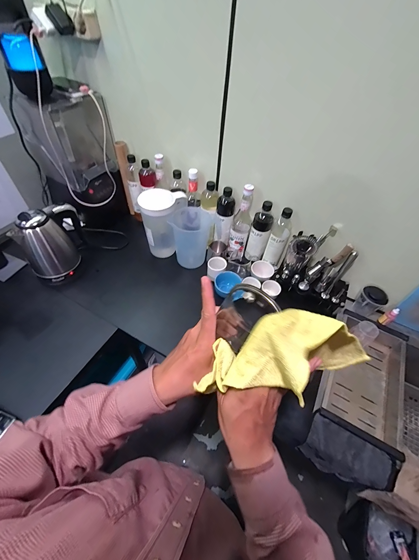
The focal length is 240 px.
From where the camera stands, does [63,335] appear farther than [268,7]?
Yes

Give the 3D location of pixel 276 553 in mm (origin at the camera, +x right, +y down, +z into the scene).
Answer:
(74, 302, 260)

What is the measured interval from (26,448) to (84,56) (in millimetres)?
1065

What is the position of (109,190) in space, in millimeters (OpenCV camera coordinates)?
(-427, -382, 1009)

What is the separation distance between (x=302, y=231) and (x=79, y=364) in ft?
2.592

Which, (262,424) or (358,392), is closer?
(262,424)

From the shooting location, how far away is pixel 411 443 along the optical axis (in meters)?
0.762

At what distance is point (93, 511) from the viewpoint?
0.242 metres

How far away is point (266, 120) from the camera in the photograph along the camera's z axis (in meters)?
0.662

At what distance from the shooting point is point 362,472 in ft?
1.830

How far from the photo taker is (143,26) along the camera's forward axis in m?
0.675

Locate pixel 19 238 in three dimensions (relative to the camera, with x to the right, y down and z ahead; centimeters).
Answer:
(-55.0, -12.0, 68.2)

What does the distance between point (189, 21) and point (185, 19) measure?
0.011 metres

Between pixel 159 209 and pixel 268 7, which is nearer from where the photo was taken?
pixel 268 7

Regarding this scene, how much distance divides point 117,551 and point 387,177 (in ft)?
3.175

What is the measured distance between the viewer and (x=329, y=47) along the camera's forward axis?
0.573 meters

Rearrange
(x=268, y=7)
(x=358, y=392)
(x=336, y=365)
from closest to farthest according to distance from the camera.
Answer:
(x=336, y=365) → (x=268, y=7) → (x=358, y=392)

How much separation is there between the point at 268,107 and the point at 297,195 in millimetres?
260

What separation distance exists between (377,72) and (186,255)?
0.759 metres

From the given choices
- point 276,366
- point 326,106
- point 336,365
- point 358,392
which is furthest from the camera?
point 358,392

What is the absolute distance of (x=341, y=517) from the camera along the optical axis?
1143mm

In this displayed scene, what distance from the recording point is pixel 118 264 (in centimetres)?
92.7

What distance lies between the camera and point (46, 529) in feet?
0.678
